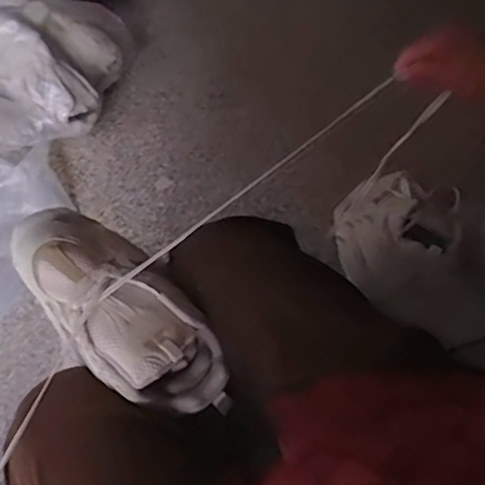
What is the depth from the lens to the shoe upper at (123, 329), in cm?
50.1
